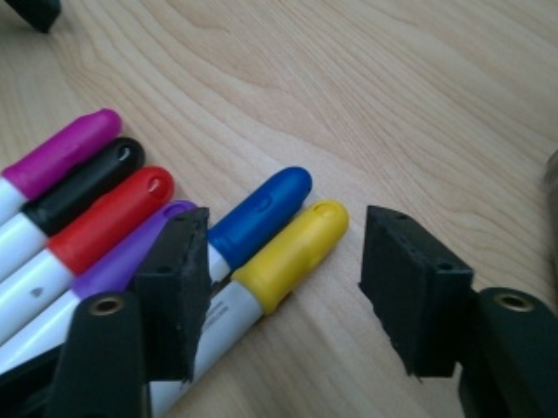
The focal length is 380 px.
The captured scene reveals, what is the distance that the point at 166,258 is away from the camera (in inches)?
2.75

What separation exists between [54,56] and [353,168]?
0.152 m

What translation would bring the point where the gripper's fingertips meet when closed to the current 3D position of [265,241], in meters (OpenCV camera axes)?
(-0.006, 0.004, 0.017)

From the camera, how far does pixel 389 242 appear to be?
0.084m

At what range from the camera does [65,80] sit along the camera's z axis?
170 millimetres

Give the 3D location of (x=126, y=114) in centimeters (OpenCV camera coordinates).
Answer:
(-6.8, -4.2, 16.4)

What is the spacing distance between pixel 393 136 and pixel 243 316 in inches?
4.26

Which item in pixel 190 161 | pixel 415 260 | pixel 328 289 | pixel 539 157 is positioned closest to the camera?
pixel 415 260

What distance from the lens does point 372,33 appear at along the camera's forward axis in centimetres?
21.0

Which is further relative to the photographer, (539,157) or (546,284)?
(539,157)

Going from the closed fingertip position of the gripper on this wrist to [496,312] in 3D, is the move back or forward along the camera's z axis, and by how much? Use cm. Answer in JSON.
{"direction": "back", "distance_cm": 4.7}

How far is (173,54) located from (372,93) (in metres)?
0.100

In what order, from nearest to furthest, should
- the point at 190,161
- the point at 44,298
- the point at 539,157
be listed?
the point at 44,298
the point at 190,161
the point at 539,157

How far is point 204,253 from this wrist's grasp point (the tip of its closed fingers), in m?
0.032

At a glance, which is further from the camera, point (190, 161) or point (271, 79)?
point (271, 79)

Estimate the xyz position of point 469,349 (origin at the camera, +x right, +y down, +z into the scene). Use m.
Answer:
(0.035, 0.026, 0.071)

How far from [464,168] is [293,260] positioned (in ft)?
0.313

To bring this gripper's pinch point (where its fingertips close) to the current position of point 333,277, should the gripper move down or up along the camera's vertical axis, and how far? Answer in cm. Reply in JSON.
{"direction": "down", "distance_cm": 1.8}

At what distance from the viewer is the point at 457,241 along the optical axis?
150mm

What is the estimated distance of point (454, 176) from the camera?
6.54 inches

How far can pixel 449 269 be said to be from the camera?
0.071m

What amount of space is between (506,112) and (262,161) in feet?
0.407

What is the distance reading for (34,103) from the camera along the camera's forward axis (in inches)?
6.35

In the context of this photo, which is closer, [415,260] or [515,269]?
[415,260]

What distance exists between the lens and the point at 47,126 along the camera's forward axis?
6.13 inches

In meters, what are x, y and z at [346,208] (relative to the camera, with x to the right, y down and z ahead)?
(0.026, 0.000, 0.152)

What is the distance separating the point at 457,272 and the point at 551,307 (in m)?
0.101
